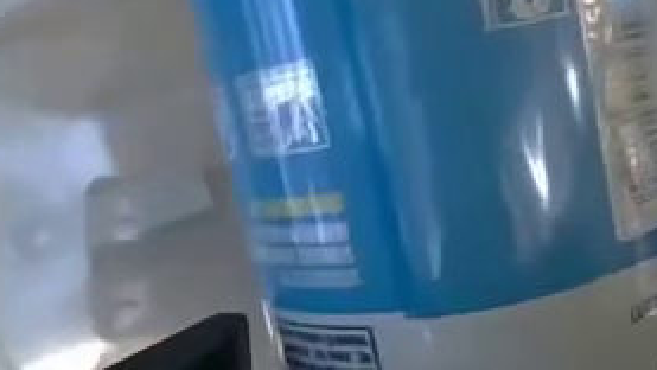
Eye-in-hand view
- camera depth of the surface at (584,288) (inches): 3.2
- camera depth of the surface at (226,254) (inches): 6.1
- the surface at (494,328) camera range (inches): 3.2
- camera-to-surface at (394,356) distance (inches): 3.3
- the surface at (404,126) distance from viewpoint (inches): 3.2
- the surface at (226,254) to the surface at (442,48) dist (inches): 3.4
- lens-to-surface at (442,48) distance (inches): 3.1
